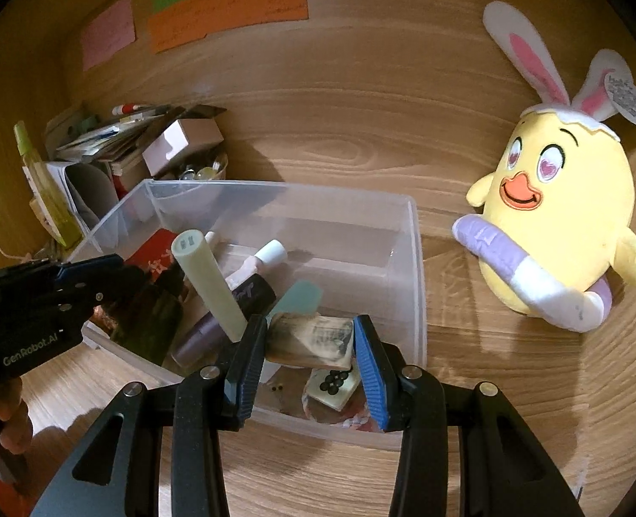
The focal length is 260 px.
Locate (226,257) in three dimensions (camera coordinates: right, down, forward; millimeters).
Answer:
(-90, -1, 248)

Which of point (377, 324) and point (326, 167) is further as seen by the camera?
point (326, 167)

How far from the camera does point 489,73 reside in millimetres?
164

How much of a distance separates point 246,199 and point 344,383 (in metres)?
0.161

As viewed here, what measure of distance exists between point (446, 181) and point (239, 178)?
0.852ft

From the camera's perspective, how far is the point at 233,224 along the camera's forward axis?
23.7 centimetres

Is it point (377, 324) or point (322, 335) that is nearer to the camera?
point (322, 335)

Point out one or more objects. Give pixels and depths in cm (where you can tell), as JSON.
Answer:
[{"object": "dark green bottle", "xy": [150, 316], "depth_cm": 16.1}, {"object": "worn beige rectangular block", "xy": [310, 341], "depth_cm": 11.7}, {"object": "yellow chick plush", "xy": [567, 214]}, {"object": "clear plastic bin", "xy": [414, 273]}, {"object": "pale green tube", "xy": [210, 282], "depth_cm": 11.4}]

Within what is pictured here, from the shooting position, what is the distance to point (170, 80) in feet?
0.786

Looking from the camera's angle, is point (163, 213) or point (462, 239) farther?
point (163, 213)

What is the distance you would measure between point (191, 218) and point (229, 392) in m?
0.219

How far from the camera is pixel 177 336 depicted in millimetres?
185

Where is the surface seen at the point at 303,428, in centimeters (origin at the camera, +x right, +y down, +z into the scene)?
(-0.5, 6.3, 8.2)

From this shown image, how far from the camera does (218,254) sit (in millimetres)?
251

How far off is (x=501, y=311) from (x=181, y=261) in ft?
0.810

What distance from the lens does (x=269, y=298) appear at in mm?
186

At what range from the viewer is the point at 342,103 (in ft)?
0.773

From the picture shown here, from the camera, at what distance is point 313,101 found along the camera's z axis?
241 mm
